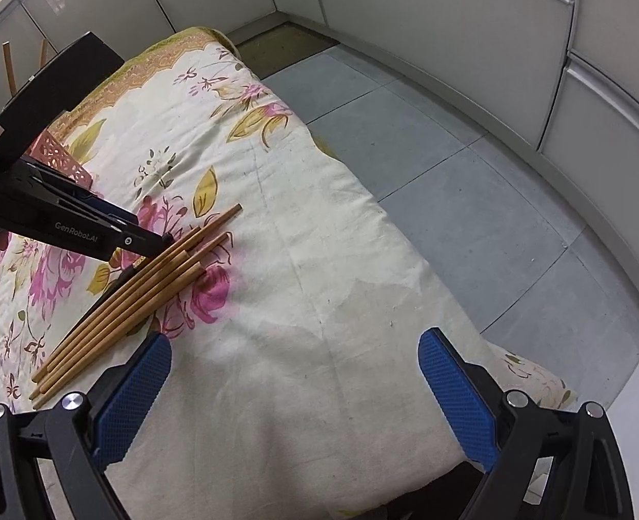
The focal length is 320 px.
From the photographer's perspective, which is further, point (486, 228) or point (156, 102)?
point (486, 228)

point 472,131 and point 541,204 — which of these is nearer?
point 541,204

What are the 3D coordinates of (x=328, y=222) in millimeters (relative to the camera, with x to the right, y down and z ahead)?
(6, -24, 202)

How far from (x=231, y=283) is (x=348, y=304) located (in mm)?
78

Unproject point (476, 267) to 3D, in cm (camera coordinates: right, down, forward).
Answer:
(26.4, 1.4, 48.5)

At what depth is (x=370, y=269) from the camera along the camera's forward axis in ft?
0.591

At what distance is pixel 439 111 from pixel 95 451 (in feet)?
2.612

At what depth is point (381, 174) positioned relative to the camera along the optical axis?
1.998ft

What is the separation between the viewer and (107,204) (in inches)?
7.90

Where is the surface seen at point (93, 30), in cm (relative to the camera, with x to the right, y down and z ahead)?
(-76.8, -79.4, 65.6)

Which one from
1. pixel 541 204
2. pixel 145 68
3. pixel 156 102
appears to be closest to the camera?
pixel 156 102

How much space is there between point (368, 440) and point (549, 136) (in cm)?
53.6

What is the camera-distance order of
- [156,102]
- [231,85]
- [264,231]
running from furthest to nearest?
[156,102]
[231,85]
[264,231]

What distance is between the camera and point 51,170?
15.9 cm

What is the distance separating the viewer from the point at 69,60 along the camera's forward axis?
3.52 inches

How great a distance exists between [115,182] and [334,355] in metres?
0.305

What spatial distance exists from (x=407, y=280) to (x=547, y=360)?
411mm

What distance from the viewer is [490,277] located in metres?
0.472

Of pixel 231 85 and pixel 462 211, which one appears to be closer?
pixel 231 85

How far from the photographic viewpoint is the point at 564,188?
1.465ft

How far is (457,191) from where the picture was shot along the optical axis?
1.815 feet

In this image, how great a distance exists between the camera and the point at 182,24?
84.3 cm

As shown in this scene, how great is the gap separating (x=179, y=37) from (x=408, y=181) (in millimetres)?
547
